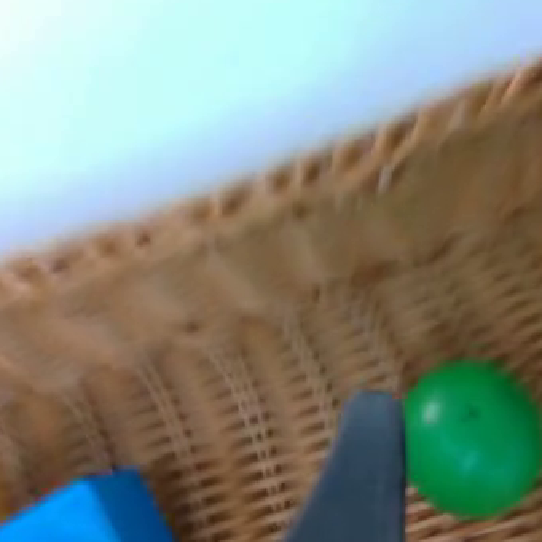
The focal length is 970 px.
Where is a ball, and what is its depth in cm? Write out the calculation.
Position in the image: (472, 437)
Edges: (470, 361), (480, 518)
Size in pixels = √((480 - 470)² + (518 - 361)²) = 157 px
True size ≈ 4.4 cm
Depth = focal length · true size / size in pixels = 970 · 4.4 / 157 = 27.2 cm
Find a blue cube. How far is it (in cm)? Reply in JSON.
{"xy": [72, 522], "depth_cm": 25.9}
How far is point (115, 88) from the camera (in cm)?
33.9
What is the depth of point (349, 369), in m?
0.310
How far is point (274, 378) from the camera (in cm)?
31.0
